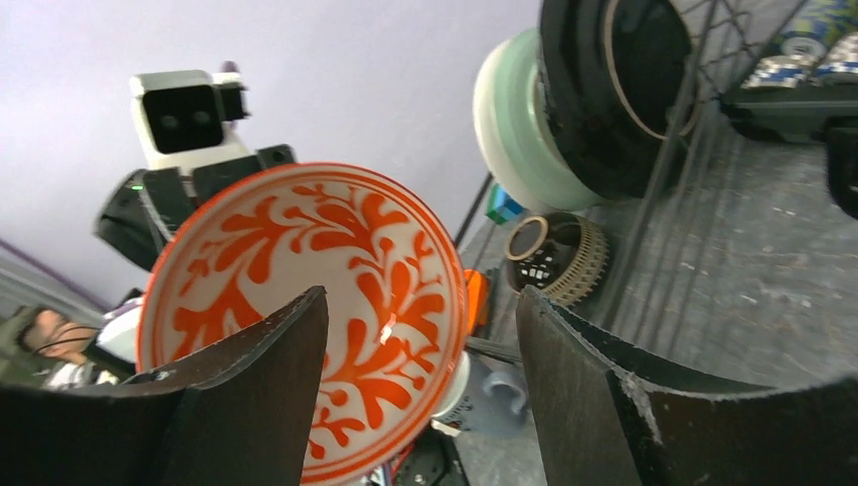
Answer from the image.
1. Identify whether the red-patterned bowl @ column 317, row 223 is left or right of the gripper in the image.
left
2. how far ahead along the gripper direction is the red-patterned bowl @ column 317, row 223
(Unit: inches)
1.5
